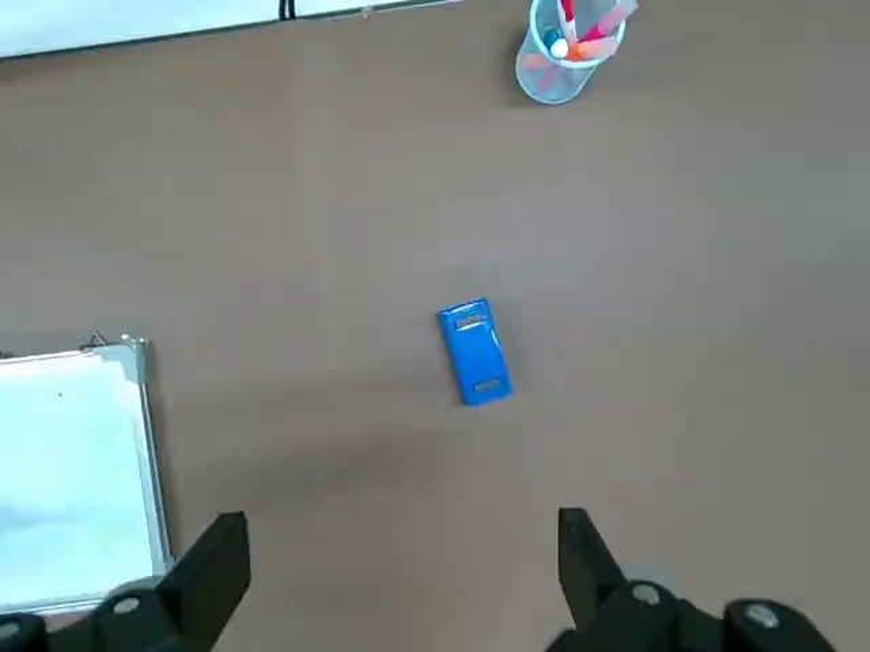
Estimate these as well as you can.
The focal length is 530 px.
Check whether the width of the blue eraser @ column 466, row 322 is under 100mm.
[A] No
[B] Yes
B
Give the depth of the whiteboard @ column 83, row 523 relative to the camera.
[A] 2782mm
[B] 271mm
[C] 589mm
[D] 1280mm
C
